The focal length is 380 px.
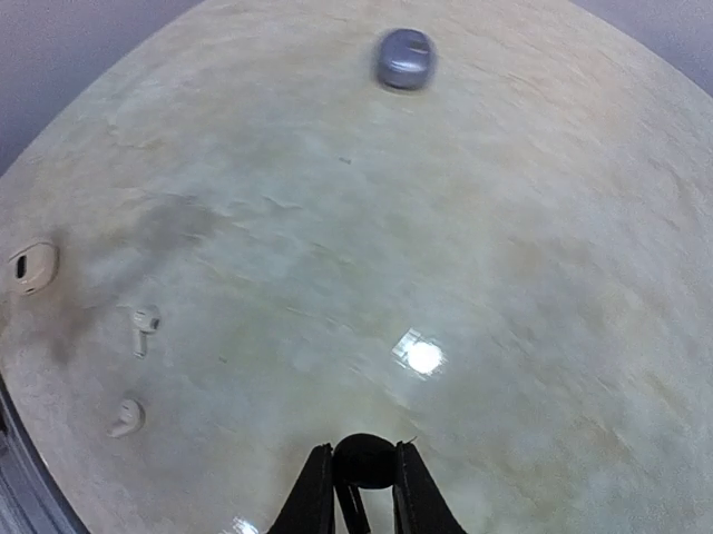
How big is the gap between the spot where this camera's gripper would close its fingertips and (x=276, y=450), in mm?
119

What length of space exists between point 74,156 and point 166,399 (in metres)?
0.26

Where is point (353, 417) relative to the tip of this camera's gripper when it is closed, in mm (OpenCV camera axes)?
(-4, 31, 103)

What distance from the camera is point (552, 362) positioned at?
7.90 inches

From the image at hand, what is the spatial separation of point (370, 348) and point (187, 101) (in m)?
0.26

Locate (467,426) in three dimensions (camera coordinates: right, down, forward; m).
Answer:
(0.060, 0.089, 0.191)

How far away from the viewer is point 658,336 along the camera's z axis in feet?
0.65

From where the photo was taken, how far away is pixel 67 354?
0.703ft

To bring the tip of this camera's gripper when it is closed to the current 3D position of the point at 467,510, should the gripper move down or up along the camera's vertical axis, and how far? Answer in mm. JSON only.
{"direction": "down", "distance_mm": 82}

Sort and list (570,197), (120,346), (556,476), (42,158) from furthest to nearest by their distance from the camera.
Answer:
(42,158) → (570,197) → (120,346) → (556,476)

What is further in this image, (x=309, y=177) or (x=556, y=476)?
(x=309, y=177)

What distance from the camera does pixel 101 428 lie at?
0.639 ft

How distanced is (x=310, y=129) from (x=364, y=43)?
116 millimetres

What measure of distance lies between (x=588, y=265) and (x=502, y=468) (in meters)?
0.14

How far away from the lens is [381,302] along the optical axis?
0.22 metres

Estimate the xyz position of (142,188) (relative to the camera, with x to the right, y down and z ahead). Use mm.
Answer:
(-170, -60, 262)

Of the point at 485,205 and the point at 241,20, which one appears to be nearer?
the point at 485,205

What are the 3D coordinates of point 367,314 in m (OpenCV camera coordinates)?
(0.005, 0.028, 0.218)

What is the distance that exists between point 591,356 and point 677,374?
0.258 feet

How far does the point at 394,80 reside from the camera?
0.894 feet

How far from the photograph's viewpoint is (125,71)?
1.070 feet

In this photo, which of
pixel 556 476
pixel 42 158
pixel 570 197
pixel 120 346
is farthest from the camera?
pixel 42 158

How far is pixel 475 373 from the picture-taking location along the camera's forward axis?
0.20 m

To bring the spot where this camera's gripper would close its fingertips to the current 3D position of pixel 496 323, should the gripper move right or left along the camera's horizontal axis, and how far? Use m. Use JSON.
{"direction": "right", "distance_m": 0.080}

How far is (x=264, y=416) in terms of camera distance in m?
0.20

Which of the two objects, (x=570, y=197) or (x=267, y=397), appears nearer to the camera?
(x=267, y=397)

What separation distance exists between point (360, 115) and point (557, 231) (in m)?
0.17
